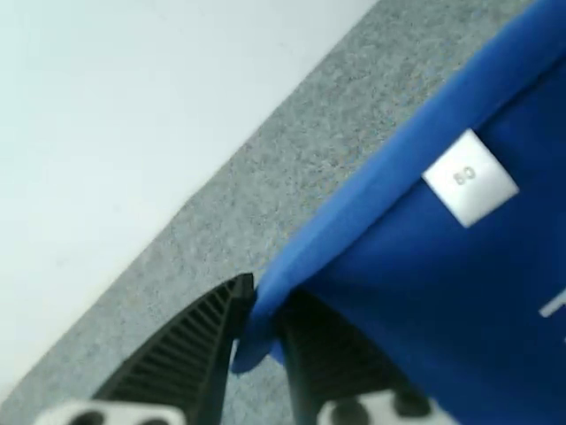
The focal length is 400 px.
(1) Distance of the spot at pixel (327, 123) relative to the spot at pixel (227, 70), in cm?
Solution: Best guess: 10.0 centimetres.
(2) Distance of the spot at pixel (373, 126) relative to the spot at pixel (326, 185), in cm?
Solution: Best guess: 5.6 centimetres.
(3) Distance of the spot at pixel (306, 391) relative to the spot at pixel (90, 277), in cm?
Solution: Best guess: 42.5 centimetres.
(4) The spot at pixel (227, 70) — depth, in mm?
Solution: Its depth is about 348 millimetres.
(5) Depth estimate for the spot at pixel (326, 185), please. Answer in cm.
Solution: The depth is 30.5 centimetres.
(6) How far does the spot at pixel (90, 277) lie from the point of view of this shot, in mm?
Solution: It's about 446 millimetres away.
